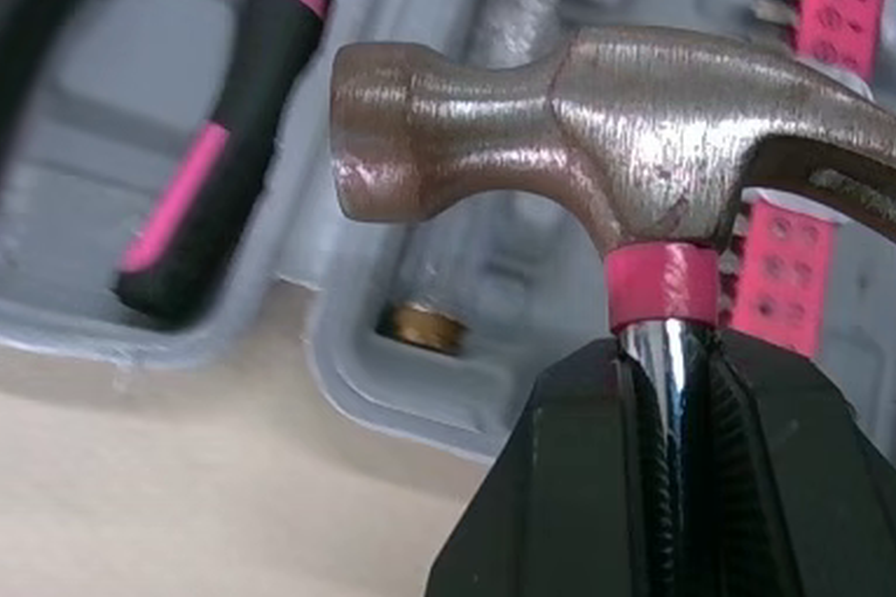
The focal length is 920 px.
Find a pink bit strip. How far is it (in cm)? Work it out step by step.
Position in the image: (155, 239)
Opposite edges: (132, 273), (223, 126)
Size in the image = sqrt((223 - 132)**2 + (273 - 126)**2) = 173 px
True size ~ 2.8 cm
Distance = focal length * true size / size in the image = 920 * 2.8 / 173 = 14.9 cm
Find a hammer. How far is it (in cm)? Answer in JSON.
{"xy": [642, 125], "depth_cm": 9.5}
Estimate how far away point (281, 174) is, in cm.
15.6
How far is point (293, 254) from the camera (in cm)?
15.2
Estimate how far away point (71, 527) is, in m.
0.153
